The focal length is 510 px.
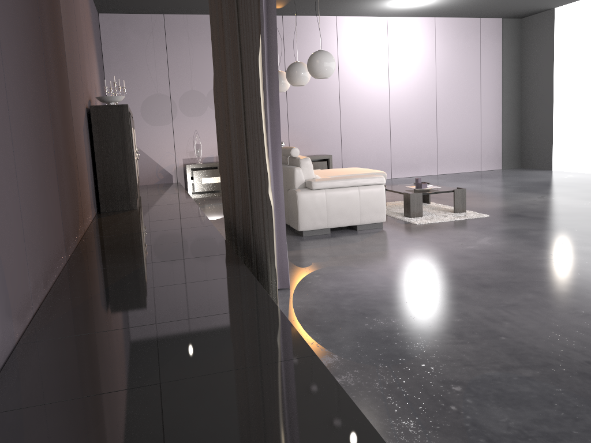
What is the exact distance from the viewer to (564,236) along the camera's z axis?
4.42 meters

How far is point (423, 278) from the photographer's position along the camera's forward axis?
3.42 m

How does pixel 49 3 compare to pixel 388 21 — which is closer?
pixel 49 3

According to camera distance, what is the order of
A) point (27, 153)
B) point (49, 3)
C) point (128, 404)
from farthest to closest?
1. point (49, 3)
2. point (27, 153)
3. point (128, 404)

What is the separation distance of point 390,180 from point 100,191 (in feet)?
19.0

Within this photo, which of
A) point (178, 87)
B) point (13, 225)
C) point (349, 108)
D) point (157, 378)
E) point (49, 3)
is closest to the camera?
point (157, 378)

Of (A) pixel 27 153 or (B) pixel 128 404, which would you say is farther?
(A) pixel 27 153

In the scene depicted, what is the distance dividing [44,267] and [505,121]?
979 centimetres

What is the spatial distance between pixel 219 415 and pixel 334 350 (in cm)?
112

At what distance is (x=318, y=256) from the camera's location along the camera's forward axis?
13.7ft

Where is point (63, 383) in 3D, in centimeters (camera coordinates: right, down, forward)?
(-71, 58, 157)

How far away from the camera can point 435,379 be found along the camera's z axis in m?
2.08

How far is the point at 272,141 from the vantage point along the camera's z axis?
3.18 metres

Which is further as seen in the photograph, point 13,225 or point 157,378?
point 13,225

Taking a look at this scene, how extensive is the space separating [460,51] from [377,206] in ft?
20.0

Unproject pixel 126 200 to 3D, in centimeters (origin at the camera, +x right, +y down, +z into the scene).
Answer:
(-174, 4, 526)

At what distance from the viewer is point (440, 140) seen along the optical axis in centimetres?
1001

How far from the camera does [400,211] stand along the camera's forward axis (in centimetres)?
601

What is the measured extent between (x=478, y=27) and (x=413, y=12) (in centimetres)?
168

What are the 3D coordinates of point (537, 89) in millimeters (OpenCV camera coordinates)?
(4730, -2088, 10010)

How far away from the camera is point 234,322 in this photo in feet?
6.56

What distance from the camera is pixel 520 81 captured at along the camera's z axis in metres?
10.4

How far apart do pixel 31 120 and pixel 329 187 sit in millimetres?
2930
